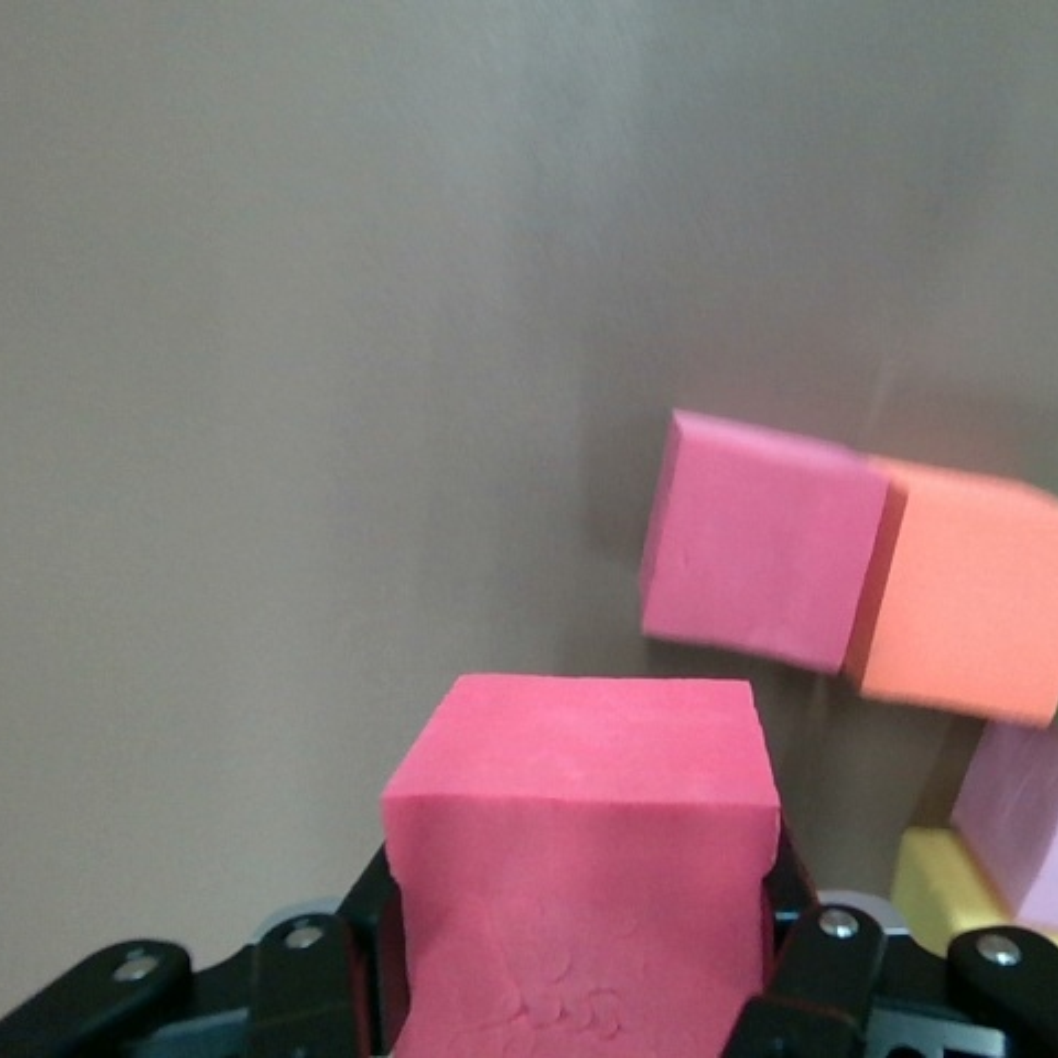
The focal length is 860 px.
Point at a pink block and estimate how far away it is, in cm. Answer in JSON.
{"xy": [583, 827], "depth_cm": 12.5}
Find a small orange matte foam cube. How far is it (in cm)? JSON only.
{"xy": [984, 571], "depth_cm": 23.5}
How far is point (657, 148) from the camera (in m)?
0.268
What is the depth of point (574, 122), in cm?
26.6
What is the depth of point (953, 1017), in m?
0.102
